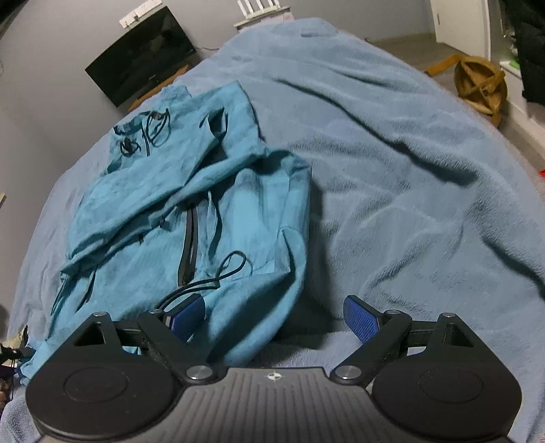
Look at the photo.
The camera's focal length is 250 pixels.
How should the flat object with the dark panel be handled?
Hold it gently by its edges and avoid pressing on the dark panel.
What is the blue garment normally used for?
It is normally worn on the body as clothing.
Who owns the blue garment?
Can't tell from the photo.
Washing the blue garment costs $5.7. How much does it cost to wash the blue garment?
Washing the blue garment costs $5.7.
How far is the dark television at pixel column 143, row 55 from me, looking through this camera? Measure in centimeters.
143.3 cm.
